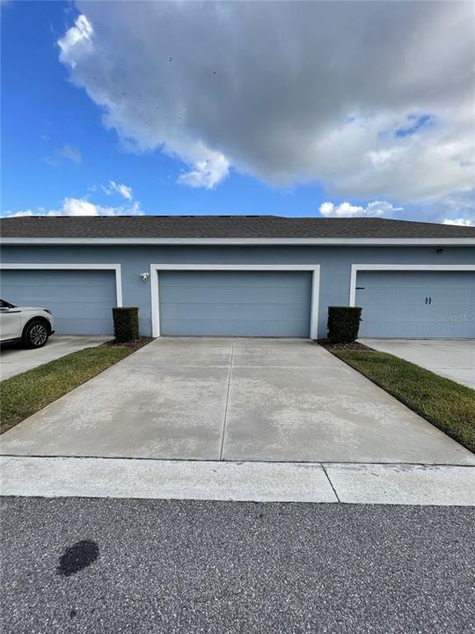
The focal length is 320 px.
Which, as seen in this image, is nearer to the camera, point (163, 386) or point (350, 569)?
point (350, 569)

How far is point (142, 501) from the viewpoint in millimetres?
2322

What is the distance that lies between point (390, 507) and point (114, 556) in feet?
6.02

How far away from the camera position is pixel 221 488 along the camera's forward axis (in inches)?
97.5

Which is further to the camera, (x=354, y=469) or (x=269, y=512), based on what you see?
(x=354, y=469)

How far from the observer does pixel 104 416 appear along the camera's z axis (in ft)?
12.5

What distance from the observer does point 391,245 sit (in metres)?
8.88

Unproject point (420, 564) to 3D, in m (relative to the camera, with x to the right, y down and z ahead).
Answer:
(1.03, 1.39, 1.81)

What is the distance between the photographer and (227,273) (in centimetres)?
938

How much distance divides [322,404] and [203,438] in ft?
5.75

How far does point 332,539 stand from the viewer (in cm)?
198

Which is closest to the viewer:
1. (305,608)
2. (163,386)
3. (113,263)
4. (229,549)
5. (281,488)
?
(305,608)

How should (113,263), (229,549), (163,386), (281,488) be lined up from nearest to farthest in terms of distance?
(229,549), (281,488), (163,386), (113,263)

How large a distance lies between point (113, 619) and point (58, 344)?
7979mm

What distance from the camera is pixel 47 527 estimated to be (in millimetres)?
2076

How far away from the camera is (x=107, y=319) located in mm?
9633

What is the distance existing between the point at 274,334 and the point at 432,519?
7.35 meters

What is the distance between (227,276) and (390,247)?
4.70m

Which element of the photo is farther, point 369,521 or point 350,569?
point 369,521

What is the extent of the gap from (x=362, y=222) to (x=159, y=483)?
11409mm

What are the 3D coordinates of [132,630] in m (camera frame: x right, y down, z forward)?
(-0.47, 1.42, 1.45)

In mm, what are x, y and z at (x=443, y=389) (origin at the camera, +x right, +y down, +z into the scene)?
(2993, 1053, 4668)

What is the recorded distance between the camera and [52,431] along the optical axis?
3.41 metres
